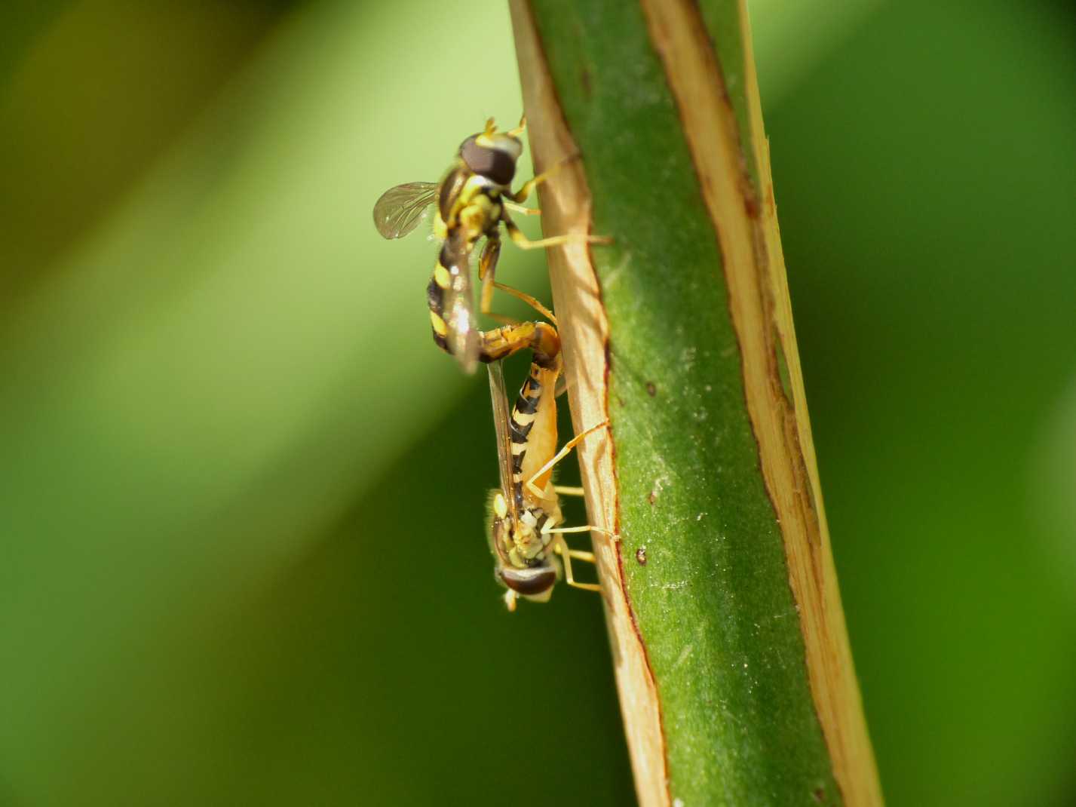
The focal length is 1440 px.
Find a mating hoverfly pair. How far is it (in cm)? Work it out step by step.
Position in the image: (464, 338)
Edge pixels: (460, 148), (546, 600)
Span in the image = √((546 − 460)² + (600 − 148)²) = 460 px
True span ≈ 1.6 cm
Depth = focal length × true span ÷ span in the image = 1440 × 1.6 ÷ 460 = 5.0 cm
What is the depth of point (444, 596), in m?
0.056
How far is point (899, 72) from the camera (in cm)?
5.1
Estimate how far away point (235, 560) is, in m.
0.053
